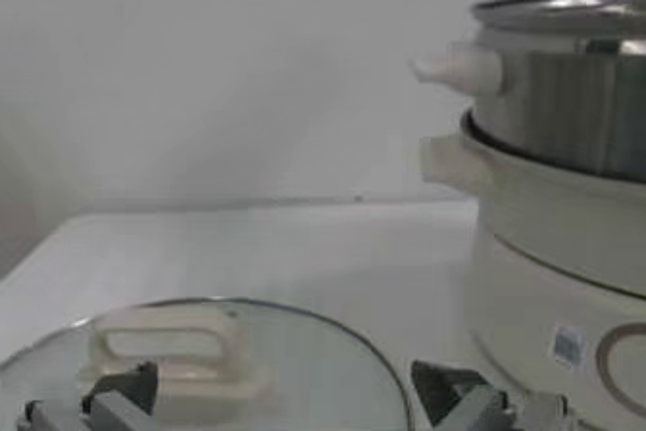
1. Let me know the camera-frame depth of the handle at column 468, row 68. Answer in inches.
13.6
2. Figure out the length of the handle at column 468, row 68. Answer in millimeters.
46
